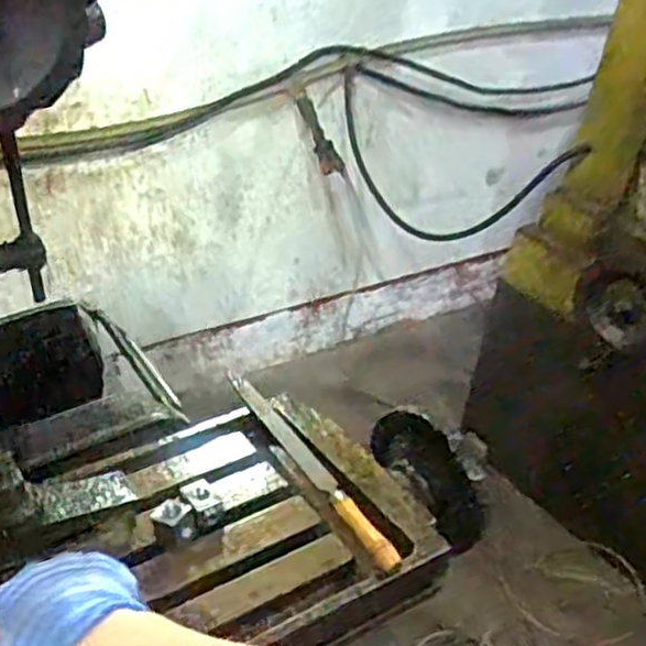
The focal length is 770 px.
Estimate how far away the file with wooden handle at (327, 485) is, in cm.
69.4
